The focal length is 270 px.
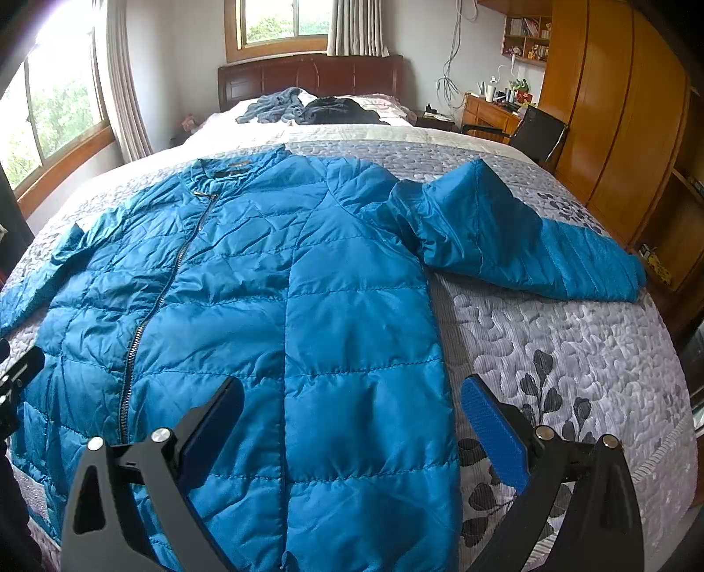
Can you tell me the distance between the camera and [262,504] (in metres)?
0.101

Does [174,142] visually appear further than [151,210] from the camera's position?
Yes

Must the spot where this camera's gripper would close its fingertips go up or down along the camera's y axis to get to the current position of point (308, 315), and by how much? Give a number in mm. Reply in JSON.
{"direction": "up", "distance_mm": 26}

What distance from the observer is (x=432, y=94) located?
2108 millimetres

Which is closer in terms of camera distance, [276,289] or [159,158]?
[276,289]

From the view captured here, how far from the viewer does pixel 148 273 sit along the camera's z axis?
22.5cm

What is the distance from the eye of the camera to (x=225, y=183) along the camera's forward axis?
13.11 inches

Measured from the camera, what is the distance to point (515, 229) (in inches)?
9.18

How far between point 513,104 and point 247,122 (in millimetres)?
2518

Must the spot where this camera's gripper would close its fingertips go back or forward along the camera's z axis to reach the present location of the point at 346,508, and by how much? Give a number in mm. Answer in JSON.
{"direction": "back", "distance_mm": 28}

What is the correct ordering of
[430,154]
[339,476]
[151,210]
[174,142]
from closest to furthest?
1. [339,476]
2. [151,210]
3. [430,154]
4. [174,142]

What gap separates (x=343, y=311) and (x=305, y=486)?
10.9cm

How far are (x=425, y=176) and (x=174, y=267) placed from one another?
346 millimetres

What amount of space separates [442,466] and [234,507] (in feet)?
0.359

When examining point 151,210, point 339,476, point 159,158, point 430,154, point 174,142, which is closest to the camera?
point 339,476

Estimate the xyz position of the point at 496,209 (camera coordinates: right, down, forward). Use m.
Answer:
(0.141, -0.088, 0.226)

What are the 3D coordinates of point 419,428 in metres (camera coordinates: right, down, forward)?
(0.035, 0.067, 0.127)

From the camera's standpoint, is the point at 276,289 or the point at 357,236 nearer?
the point at 276,289

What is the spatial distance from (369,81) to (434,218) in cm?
267.0

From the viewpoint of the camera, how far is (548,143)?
3.755 ft

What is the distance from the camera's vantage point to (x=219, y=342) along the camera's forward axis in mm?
160

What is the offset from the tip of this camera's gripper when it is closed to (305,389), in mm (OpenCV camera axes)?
(-27, 12, 11)

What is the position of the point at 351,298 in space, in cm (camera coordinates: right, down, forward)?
(-0.1, -0.1, 18.4)

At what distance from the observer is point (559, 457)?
4.8cm

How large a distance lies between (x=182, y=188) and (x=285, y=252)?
267 millimetres

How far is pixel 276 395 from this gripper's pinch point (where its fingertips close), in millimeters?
47

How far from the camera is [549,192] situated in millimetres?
386
